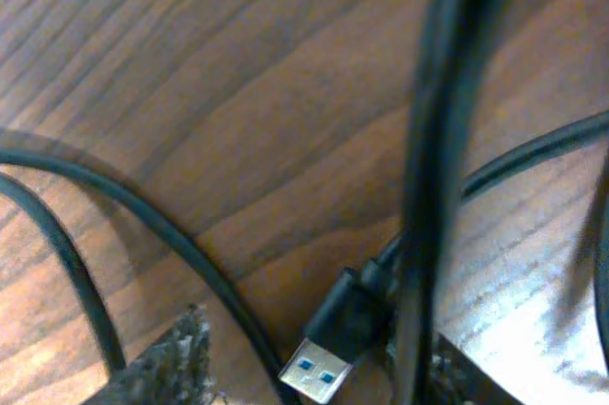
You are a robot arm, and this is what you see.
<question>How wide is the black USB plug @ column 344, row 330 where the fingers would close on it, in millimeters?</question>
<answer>I'd estimate 14mm.</answer>
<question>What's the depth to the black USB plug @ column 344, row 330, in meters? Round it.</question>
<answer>About 0.09m.</answer>
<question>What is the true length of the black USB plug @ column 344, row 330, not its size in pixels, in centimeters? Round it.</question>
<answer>That's around 3cm.</answer>
